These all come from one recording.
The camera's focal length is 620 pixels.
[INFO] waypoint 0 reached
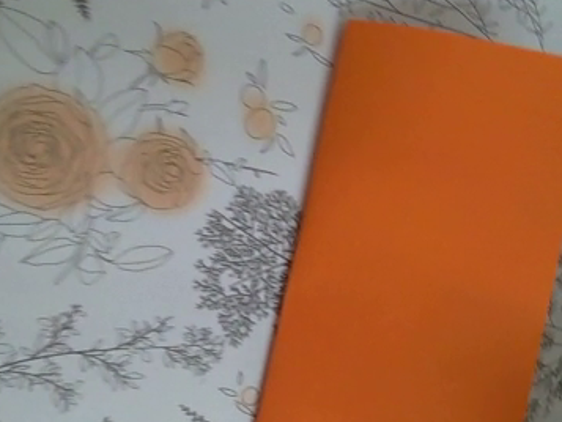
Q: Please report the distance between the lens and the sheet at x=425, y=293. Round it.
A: 23 cm.
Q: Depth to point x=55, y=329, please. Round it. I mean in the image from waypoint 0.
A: 19 cm.
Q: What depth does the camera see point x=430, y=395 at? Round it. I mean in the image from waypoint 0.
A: 23 cm.
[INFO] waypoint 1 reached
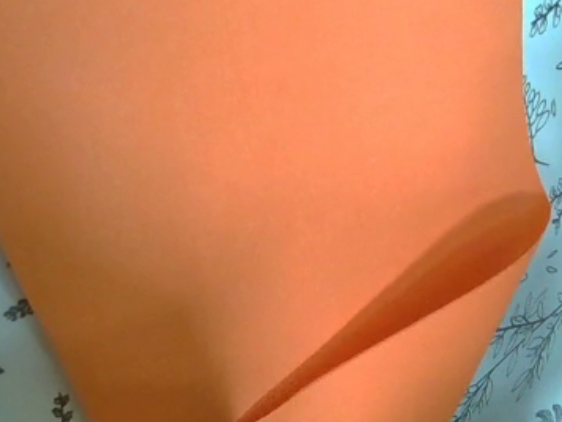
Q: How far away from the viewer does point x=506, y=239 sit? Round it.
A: 13 cm.
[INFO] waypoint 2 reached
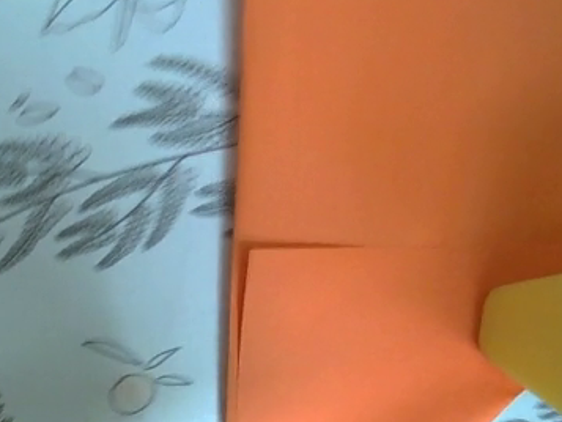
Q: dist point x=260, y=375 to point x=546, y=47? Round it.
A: 10 cm.
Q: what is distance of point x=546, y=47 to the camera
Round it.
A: 15 cm.
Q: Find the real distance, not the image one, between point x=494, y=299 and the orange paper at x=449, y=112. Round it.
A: 4 cm.
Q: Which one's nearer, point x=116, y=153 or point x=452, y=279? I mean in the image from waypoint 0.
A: Point x=116, y=153.
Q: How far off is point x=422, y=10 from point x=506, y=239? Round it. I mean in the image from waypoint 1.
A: 6 cm.
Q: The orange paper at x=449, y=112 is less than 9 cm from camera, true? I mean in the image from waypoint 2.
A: No.
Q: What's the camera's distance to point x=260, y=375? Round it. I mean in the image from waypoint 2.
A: 12 cm.
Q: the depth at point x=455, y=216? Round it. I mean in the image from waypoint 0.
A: 24 cm.
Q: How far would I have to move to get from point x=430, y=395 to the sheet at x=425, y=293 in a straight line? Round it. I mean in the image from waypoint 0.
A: 4 cm.
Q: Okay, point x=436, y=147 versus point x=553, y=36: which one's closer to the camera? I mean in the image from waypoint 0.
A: Point x=436, y=147.
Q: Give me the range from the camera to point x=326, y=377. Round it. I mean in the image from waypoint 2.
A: 13 cm.
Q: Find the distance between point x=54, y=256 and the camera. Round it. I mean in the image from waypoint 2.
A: 11 cm.
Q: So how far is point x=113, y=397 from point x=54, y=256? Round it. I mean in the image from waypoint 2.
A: 3 cm.
